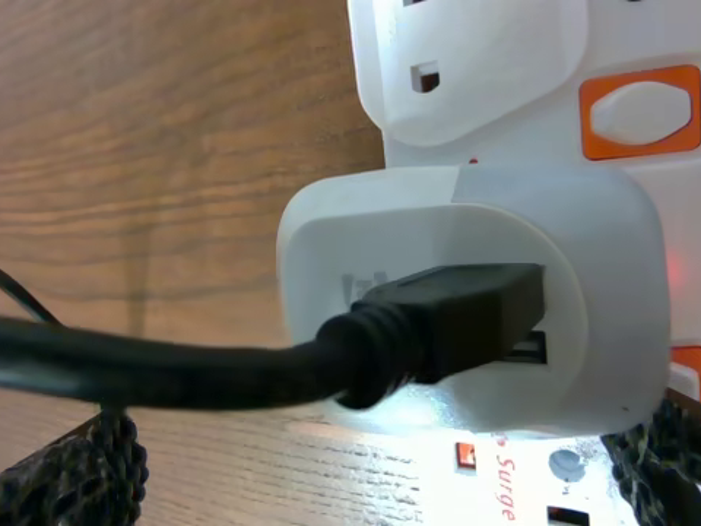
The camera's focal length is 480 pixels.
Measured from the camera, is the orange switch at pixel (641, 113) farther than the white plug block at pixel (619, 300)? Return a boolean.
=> true
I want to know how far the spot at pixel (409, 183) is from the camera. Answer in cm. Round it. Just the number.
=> 8
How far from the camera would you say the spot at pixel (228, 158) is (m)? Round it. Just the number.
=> 0.16
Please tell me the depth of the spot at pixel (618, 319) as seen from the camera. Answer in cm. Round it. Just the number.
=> 6
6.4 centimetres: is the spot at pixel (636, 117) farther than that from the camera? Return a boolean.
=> true
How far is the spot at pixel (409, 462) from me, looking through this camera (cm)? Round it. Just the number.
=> 15
